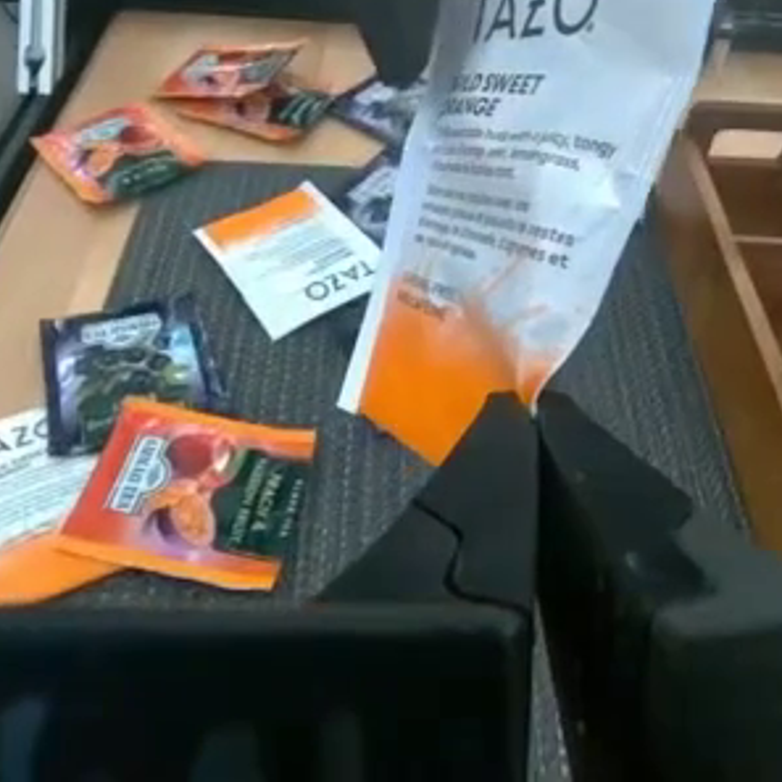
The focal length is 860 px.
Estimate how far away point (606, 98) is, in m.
0.11
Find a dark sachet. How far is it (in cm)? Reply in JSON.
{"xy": [132, 351], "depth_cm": 35.9}
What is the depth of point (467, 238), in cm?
12.7
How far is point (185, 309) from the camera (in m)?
0.38
